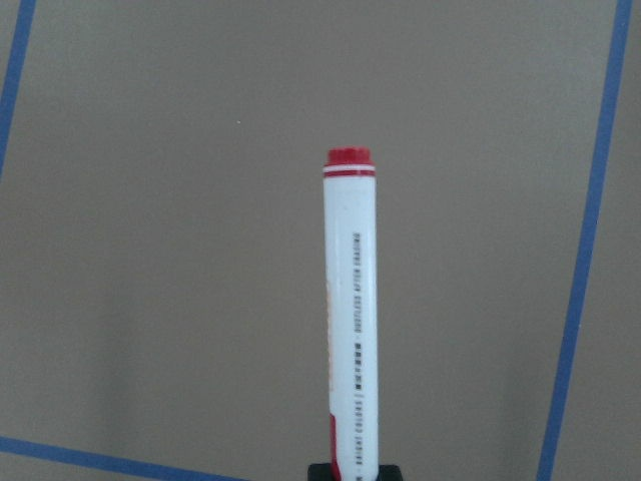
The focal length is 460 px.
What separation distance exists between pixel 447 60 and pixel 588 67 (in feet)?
0.32

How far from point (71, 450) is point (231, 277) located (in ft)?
0.52

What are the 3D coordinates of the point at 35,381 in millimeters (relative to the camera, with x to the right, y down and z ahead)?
(-192, 93, 311)

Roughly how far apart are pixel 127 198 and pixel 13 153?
82mm

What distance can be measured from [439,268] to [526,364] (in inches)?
3.52

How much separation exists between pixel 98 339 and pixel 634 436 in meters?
0.37

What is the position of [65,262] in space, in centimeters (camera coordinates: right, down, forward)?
(-17.1, 1.3, 31.1)

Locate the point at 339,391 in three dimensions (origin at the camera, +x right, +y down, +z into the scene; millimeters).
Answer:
(5, 39, 122)

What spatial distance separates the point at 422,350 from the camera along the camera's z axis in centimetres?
31.7

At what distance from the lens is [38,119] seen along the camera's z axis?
31.0 cm

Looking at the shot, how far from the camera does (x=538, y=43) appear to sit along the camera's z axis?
31.8 centimetres

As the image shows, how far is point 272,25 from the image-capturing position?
31.3 cm

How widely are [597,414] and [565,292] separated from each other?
0.288ft

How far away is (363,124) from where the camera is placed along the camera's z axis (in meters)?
0.32

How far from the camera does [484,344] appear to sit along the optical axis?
31.8 centimetres

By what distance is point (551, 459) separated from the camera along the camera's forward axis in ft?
1.05

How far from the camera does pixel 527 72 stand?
1.042 ft

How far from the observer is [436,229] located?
317mm
